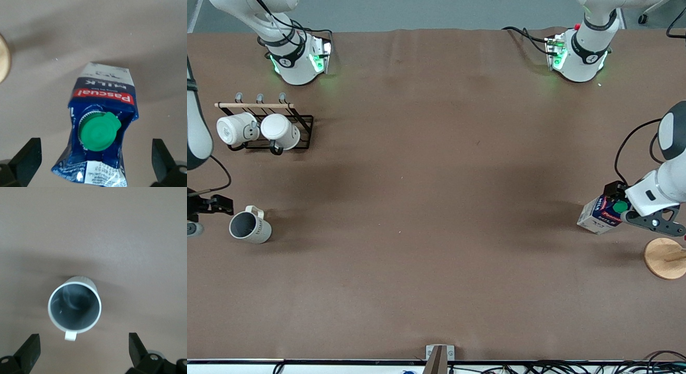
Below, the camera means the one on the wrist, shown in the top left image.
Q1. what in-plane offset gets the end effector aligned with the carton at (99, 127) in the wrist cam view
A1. Roughly 0.3 cm to the right and 2.3 cm up.

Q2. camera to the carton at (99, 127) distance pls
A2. Around 15.3 cm.

